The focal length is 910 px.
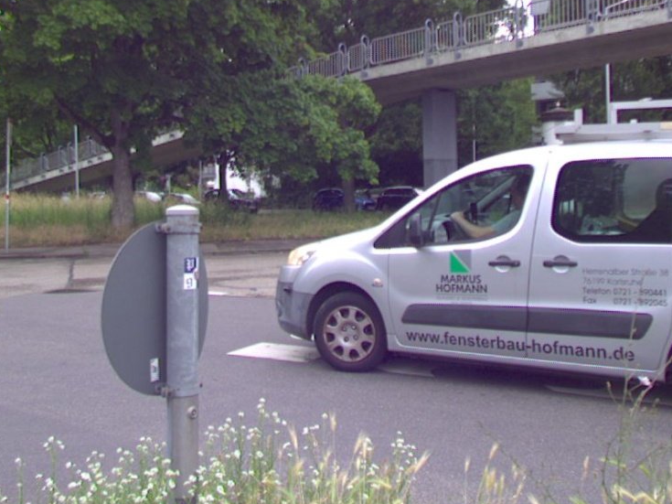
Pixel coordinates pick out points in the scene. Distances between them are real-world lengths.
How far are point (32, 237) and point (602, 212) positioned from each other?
829 inches

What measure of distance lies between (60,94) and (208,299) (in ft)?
47.6

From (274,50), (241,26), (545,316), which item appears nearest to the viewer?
(545,316)

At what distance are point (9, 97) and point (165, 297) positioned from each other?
1602 cm

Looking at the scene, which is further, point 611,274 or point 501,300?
point 501,300

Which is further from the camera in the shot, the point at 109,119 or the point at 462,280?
the point at 109,119

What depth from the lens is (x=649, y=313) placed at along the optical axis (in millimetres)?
5932

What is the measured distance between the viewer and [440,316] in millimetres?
6595

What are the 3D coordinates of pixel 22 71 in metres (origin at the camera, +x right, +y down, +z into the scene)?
(-7.40, -4.11, 20.91)

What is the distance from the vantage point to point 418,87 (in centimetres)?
2963

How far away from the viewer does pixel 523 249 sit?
6.32m

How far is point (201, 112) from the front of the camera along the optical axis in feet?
75.4

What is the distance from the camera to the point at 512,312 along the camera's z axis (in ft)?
20.8

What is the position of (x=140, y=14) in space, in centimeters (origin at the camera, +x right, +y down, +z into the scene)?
(-433, -509, 1960)

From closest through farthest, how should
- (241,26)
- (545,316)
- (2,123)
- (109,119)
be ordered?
(545,316)
(241,26)
(2,123)
(109,119)

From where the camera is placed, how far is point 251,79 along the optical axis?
24.2 m

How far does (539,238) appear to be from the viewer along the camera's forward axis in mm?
6224

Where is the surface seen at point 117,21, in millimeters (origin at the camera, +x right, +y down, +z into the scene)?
(-4575, -4672, 18571)

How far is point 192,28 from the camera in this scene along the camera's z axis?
2078cm

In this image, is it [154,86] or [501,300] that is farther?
[154,86]

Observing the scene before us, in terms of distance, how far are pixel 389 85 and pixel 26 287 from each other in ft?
61.7

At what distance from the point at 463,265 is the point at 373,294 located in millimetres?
810

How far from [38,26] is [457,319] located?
16.6m
